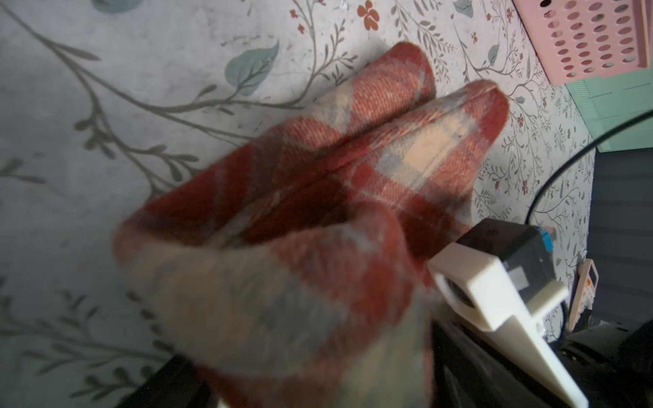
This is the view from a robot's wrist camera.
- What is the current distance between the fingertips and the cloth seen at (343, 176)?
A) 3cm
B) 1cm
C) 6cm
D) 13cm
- C
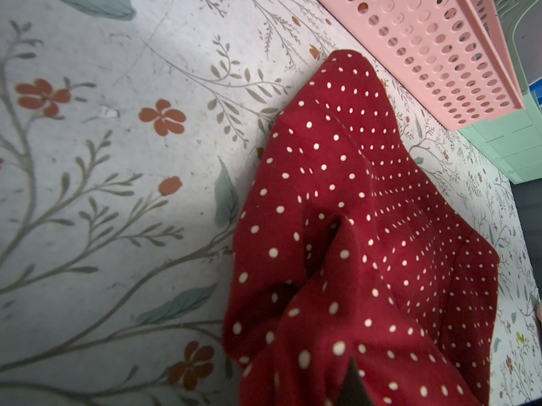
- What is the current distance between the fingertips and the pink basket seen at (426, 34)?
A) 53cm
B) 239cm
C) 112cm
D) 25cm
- D
